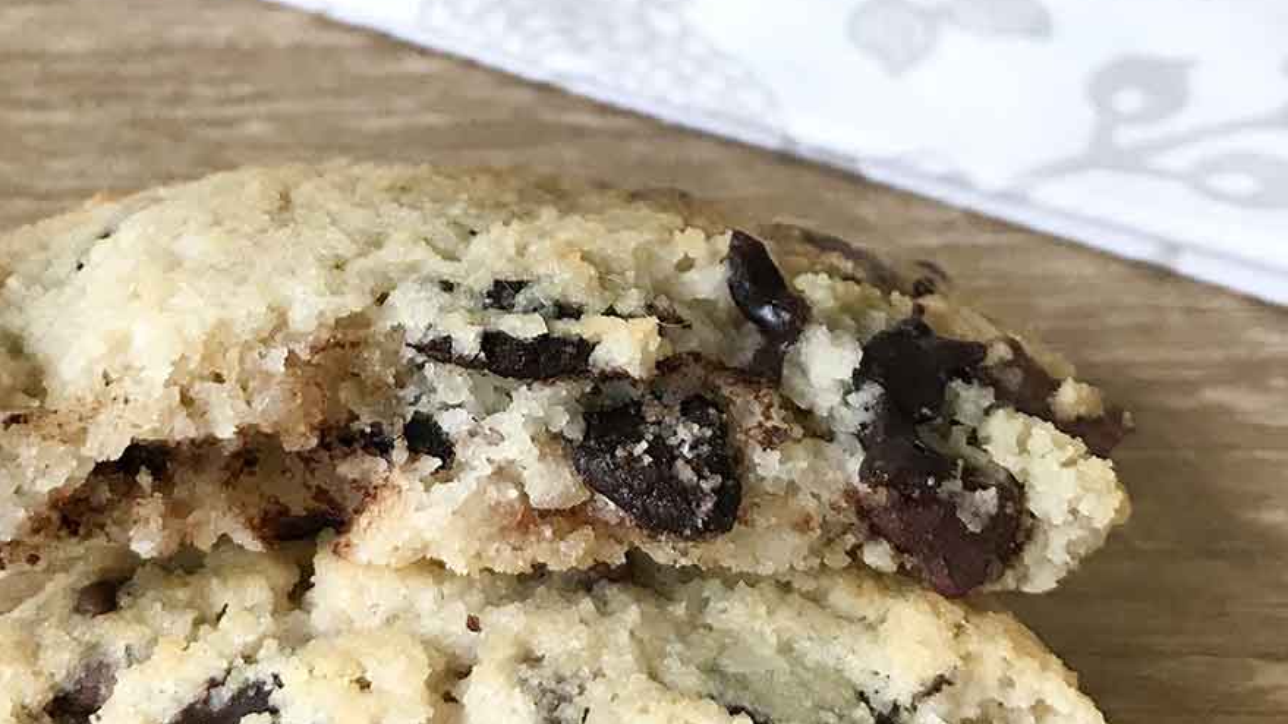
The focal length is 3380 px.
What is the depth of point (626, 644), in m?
0.19
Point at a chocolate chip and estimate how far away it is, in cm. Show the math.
Position in the image: (922, 474)
Endpoints: (893, 327), (964, 592)
Size in pixels = sqrt((964 - 893)^2 + (592 - 327)^2) = 274 px
Physical size: about 1.5 cm
Depth = focal length * physical size / size in pixels = 3380 * 1.5 / 274 = 18.5 cm
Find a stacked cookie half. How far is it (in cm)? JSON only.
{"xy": [443, 570], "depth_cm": 19.2}
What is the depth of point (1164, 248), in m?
0.24
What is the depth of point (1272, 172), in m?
0.25
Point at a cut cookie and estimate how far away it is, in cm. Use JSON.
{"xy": [441, 390], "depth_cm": 18.7}
